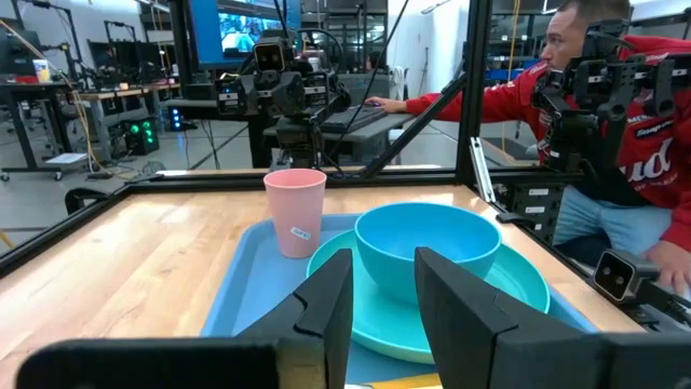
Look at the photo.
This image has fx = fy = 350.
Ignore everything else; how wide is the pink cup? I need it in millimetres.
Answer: 65 millimetres
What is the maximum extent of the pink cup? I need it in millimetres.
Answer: 125 millimetres
